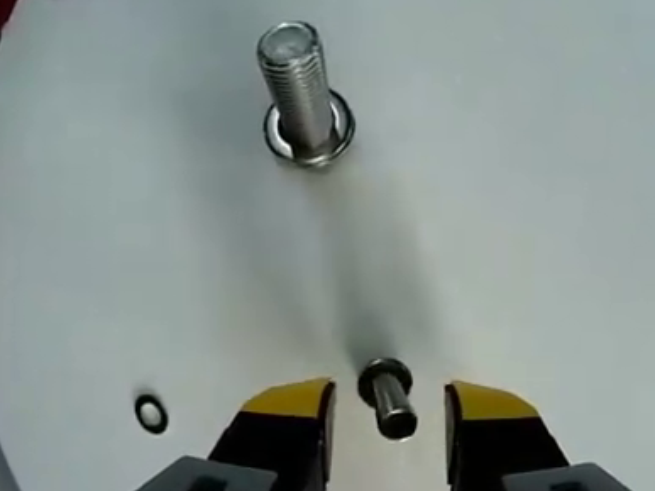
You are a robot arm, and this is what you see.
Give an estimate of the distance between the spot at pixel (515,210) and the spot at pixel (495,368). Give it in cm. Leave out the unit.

6.9

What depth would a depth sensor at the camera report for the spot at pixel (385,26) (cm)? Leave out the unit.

16.6

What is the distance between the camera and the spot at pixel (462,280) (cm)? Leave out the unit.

13.9

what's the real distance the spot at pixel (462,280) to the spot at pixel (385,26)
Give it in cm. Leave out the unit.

13.8

